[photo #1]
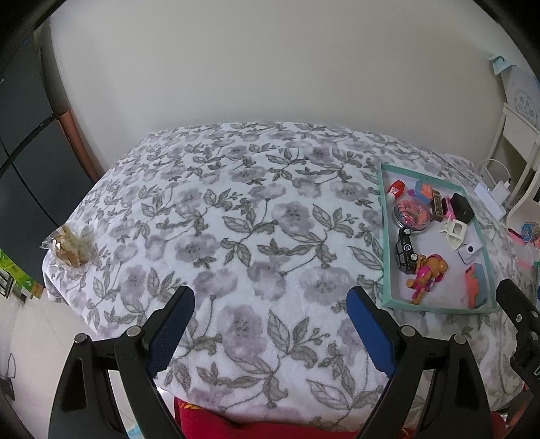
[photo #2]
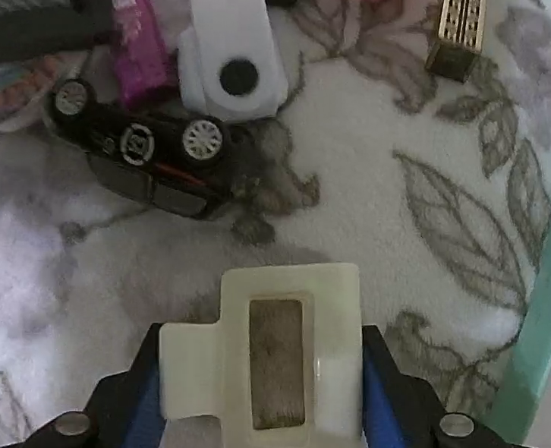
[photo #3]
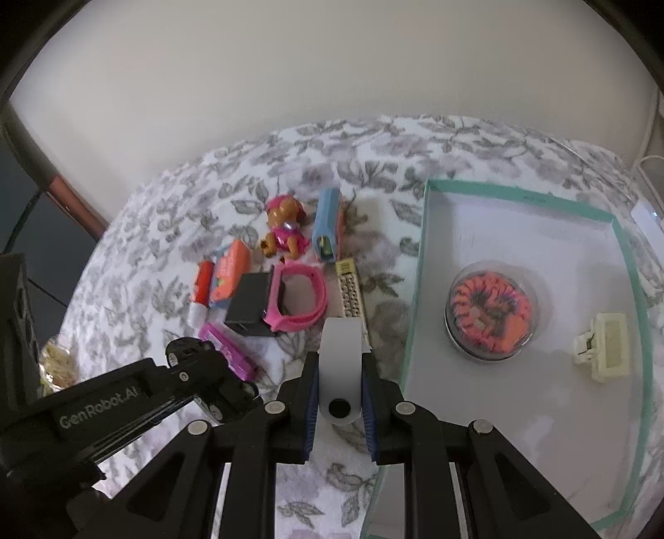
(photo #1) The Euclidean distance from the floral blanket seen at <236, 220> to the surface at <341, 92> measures 48 centimeters.
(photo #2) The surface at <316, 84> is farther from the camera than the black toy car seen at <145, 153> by 3 centimeters.
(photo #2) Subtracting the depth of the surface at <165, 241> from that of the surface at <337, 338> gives -4 centimeters.
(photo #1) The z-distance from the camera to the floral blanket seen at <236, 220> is 35 centimeters.
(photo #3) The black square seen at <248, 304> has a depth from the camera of 20 centimeters.
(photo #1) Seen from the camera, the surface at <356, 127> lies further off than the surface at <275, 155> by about 8 centimeters.
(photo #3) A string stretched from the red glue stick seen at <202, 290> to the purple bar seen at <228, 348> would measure 7 centimeters.
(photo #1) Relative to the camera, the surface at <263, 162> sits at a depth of 45 centimeters.
